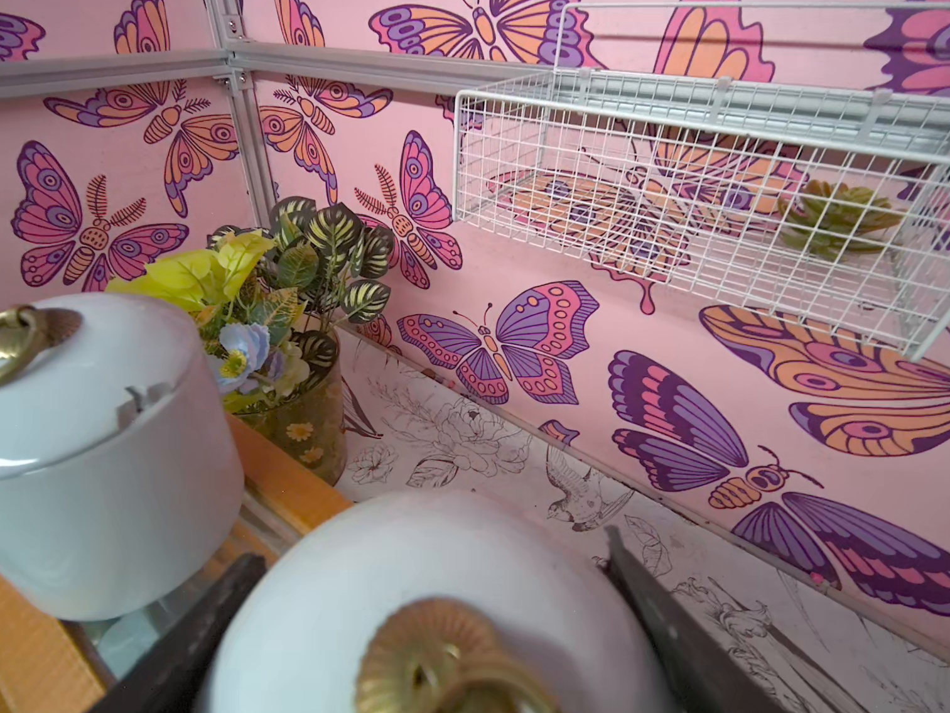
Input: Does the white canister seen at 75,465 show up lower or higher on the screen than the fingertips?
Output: higher
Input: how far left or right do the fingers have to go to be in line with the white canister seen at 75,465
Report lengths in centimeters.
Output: 9.0 cm to the left
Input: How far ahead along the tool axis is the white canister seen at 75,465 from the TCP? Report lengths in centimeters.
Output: about 1.8 cm
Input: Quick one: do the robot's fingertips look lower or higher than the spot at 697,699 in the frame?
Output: higher
